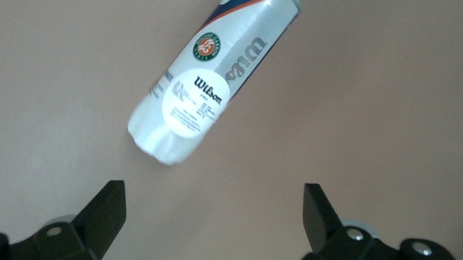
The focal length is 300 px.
To center the gripper on the can at (171,120), go left or right? Tell me briefly.
Answer: Easy: left.
After a 30 centimeters push forward along its pointing axis, is the end effector still shy of the can at (171,120)?
Answer: no
Which one, up or down in the camera frame, makes the tool point straight at the can at (171,120)? Tell me briefly.
Answer: Up, as the camera sees it.
